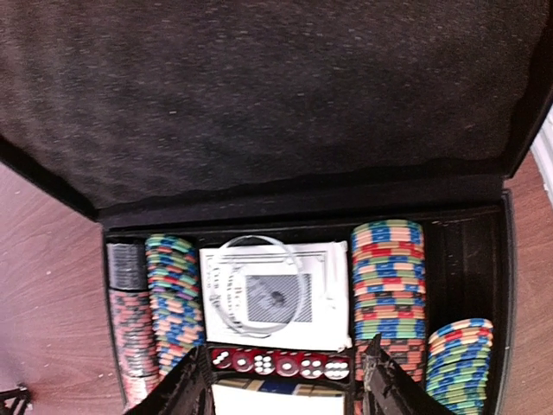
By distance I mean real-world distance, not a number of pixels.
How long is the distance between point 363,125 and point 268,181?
0.063m

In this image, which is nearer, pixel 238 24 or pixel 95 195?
pixel 238 24

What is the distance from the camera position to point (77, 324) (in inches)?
10.58

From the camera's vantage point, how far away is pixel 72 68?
0.308 feet

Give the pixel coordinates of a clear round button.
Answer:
(226,259)

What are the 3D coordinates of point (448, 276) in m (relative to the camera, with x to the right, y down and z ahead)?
(0.104, 0.044, 0.158)

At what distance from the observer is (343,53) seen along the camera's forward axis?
93 millimetres

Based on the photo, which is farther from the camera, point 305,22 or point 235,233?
point 235,233

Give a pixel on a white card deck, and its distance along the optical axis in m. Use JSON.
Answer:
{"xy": [337, 303], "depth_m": 0.155}

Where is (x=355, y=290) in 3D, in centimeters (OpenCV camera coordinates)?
(4.1, 4.7, 15.4)

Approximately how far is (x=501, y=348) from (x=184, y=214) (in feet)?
0.695

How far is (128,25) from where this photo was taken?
0.080 metres

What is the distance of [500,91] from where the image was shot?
9.6 cm

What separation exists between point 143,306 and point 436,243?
0.207 metres

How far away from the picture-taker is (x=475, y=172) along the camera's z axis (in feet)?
0.422

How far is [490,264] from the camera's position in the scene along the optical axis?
0.139 meters

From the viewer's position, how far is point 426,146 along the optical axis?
134 millimetres

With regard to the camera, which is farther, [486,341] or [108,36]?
[486,341]

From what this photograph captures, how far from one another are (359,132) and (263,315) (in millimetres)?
115
